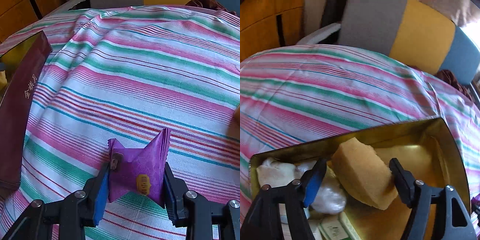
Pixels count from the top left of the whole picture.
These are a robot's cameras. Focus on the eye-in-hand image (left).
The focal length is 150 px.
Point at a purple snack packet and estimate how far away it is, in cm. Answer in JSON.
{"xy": [138, 170], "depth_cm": 9.4}
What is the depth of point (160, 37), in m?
0.217
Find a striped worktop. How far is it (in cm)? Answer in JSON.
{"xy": [159, 73], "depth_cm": 17.9}
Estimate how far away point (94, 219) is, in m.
0.064
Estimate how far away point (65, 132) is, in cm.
15.0
